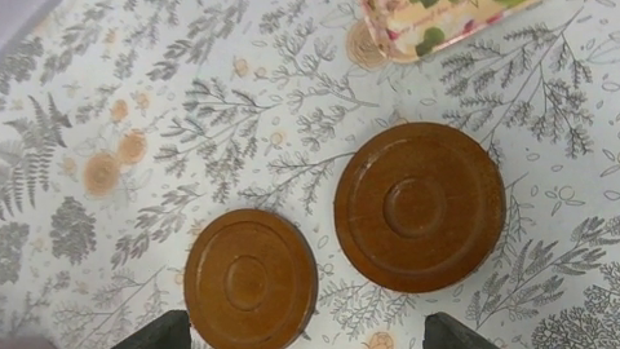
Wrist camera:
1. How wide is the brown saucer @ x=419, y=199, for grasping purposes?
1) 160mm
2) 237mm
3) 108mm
3
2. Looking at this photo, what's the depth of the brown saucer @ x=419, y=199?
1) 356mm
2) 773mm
1
